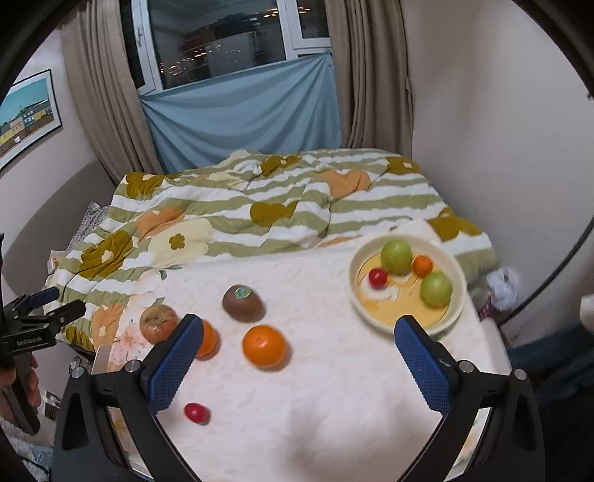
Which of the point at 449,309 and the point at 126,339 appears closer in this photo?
the point at 449,309

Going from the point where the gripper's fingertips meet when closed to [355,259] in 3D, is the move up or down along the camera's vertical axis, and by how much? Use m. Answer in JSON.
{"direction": "up", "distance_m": 0.027}

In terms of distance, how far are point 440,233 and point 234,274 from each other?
54.2cm

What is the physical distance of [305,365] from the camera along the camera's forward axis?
27.9 cm

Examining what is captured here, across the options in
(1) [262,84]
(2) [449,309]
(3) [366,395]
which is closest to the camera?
(3) [366,395]

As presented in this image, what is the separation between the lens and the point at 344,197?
2.878 ft

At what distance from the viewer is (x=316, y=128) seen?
1.373 meters

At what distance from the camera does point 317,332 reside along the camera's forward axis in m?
0.312

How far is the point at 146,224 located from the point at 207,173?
0.479m

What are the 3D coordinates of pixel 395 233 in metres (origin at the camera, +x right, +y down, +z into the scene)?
(0.176, -0.037, 0.383)

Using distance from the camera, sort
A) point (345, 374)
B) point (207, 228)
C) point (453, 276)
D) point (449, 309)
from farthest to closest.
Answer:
point (207, 228) → point (453, 276) → point (449, 309) → point (345, 374)

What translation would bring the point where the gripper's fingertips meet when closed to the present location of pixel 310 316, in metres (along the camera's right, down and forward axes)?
(0.019, 0.058, 0.203)

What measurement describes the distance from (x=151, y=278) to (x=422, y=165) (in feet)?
4.537

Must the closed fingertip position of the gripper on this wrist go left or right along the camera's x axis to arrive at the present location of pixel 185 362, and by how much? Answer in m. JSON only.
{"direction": "left", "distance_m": 0.050}

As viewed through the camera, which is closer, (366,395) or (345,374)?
(366,395)

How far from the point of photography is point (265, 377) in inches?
10.74

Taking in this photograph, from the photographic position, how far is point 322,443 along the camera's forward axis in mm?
199

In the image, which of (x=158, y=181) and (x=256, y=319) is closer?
(x=256, y=319)

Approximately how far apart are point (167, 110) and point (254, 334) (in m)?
1.609

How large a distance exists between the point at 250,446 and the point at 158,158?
174.7 centimetres

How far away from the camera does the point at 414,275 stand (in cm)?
34.7

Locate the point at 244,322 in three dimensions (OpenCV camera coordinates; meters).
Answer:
(-0.082, 0.106, 0.339)

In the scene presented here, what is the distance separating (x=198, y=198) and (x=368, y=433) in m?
1.004

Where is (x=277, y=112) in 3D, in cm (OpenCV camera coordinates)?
(-12.7, -92.1, 127.5)

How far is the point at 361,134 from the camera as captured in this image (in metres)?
1.247

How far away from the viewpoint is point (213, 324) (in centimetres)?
33.9

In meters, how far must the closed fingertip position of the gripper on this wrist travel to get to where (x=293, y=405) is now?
0.190
